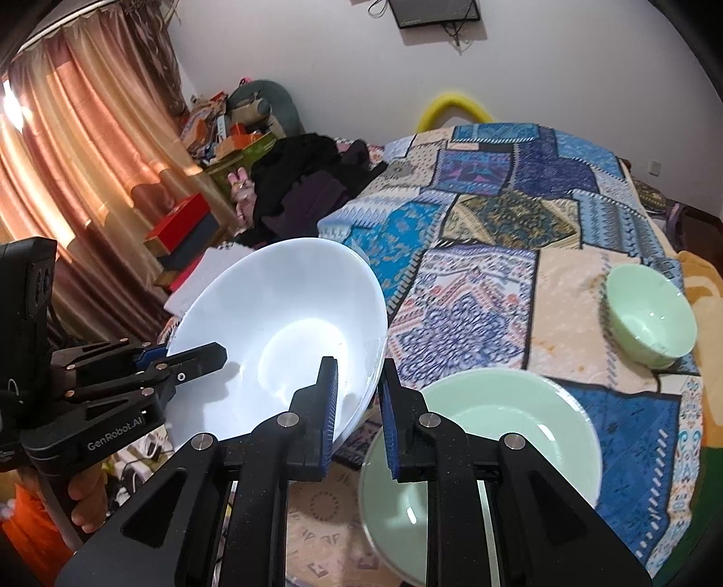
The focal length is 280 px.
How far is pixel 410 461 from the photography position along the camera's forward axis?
0.065m

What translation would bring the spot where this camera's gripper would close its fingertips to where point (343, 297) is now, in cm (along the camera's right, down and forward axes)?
(-0.6, -3.8, 2.6)

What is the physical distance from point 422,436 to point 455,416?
161 millimetres

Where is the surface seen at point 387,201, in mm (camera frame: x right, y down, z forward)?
(73, -208, 562)

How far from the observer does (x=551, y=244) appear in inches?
13.37

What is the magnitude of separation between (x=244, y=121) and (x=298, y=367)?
5.511ft

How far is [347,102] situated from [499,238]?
4.487 ft

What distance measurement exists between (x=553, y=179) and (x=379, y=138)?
3.994ft

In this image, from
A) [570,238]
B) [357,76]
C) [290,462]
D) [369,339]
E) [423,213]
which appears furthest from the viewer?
[357,76]

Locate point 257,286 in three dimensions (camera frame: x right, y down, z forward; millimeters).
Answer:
(-61, -9, 171)

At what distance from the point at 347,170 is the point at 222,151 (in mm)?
961

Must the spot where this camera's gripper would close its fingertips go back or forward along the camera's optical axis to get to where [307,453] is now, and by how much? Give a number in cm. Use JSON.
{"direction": "back", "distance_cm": 6.3}

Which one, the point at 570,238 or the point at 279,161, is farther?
the point at 279,161

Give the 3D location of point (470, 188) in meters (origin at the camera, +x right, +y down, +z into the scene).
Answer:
(0.219, -0.210, 0.461)

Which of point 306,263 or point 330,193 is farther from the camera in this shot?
point 330,193

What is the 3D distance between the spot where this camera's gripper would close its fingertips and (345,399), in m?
0.015

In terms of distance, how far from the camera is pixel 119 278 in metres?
1.138

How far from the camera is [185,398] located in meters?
0.139

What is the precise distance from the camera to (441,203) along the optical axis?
0.455 meters

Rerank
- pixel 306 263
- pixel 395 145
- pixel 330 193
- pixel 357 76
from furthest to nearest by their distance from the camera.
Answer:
pixel 357 76, pixel 395 145, pixel 330 193, pixel 306 263

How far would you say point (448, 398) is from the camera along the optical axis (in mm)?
214

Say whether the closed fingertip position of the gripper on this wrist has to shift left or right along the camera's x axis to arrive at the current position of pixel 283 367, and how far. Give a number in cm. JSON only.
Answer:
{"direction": "left", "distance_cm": 4.2}

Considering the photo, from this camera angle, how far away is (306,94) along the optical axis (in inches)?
50.59

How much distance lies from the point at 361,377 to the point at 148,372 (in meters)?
0.110

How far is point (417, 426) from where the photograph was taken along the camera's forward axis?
7.4cm

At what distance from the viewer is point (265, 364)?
0.163 meters

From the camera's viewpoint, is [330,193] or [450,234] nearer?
[450,234]
